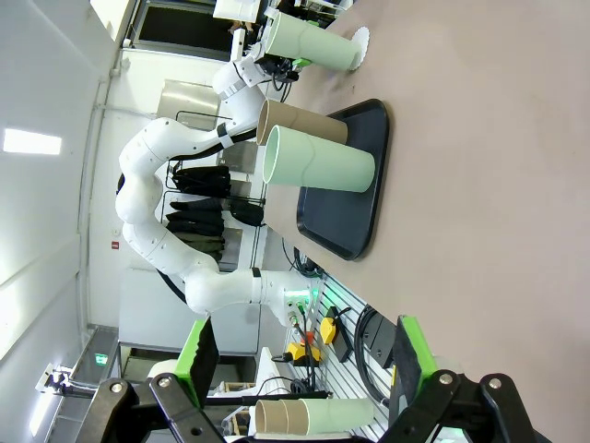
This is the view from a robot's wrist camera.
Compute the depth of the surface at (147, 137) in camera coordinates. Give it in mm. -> 796 millimeters.
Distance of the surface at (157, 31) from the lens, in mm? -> 3885 millimeters.
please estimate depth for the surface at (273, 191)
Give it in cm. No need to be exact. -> 110 centimeters.
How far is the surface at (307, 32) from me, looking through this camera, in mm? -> 544 millimeters.
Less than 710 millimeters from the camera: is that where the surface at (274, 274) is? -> No.
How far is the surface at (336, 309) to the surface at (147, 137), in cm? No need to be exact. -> 68 centimeters.
